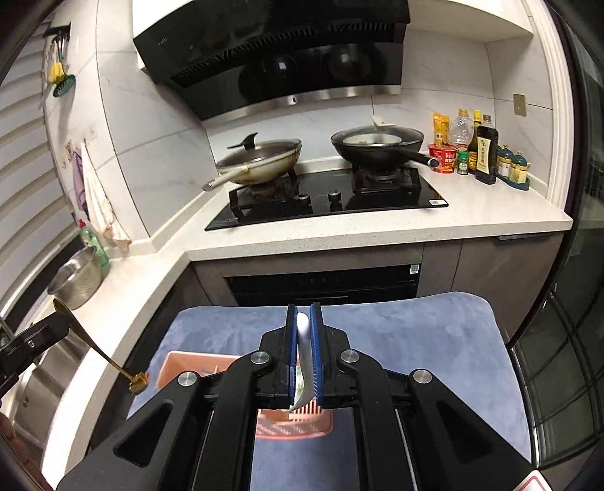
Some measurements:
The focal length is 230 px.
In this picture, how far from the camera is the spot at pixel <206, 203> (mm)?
964 mm
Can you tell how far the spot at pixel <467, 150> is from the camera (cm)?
71.6 cm
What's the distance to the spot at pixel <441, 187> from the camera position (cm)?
67.8 cm
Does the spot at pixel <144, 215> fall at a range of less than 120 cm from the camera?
yes
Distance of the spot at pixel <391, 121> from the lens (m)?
0.853 m
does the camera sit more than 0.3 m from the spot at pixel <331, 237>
yes
